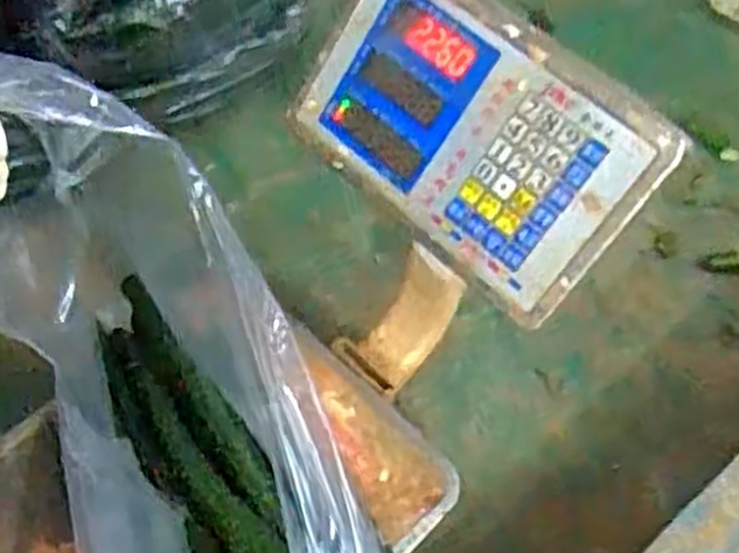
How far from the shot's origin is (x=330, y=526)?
484mm

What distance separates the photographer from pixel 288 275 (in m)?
0.918

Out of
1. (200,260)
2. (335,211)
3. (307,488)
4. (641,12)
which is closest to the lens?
(307,488)

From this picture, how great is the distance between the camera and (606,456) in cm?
84.5

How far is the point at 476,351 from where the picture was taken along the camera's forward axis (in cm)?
89.0

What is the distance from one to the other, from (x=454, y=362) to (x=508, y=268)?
32.8 cm

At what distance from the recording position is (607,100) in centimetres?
52.0

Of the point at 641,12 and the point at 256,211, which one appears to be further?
the point at 641,12

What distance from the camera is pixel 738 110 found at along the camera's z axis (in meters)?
1.233

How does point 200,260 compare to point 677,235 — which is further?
point 677,235

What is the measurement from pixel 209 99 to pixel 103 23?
0.585 ft

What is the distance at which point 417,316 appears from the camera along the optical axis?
796mm

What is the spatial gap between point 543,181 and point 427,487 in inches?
10.92

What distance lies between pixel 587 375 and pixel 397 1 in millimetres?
471

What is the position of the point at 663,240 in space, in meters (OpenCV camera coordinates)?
(0.322, -0.038, 0.982)

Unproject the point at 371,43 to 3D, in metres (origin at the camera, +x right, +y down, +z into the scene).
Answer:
(0.000, -0.156, 0.591)

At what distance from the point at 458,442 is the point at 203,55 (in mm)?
477

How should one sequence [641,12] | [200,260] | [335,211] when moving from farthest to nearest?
[641,12] → [335,211] → [200,260]

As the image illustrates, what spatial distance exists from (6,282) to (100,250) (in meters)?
0.164

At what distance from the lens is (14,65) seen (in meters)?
0.441

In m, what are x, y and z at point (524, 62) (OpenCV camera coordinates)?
(0.093, -0.130, 0.541)

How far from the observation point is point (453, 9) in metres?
0.555

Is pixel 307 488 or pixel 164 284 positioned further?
pixel 164 284
